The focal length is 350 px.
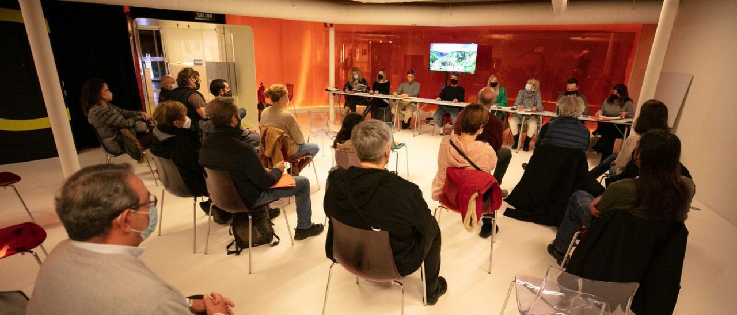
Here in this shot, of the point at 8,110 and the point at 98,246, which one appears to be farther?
the point at 8,110

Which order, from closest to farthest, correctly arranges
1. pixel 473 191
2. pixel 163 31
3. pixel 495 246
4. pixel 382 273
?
1. pixel 382 273
2. pixel 473 191
3. pixel 495 246
4. pixel 163 31

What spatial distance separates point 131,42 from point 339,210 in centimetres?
582

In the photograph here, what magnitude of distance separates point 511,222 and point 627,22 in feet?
14.8

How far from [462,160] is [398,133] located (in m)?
4.85

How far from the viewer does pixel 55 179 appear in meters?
4.53

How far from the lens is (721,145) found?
3.94 m

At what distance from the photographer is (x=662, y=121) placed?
10.1 ft

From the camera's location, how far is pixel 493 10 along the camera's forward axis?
673 centimetres

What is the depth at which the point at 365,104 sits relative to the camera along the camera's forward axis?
8.38m

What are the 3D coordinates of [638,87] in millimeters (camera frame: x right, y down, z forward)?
(5231, -1357, 6793)

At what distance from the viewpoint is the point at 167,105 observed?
308 cm

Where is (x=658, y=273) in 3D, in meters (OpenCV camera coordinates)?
(1.62, 0.65, 1.96)

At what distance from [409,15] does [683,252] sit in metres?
6.49

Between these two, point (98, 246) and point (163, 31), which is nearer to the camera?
point (98, 246)

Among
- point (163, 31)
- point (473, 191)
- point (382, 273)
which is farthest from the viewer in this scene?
point (163, 31)

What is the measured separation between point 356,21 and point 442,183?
18.3ft

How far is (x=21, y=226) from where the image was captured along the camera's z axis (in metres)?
2.19

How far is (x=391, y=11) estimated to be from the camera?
7.29 metres

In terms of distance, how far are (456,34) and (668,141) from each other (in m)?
8.06

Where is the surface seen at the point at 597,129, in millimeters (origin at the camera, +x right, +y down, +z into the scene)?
(3953, -482, 6051)

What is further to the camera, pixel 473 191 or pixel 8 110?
pixel 8 110

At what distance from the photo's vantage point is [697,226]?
371 cm
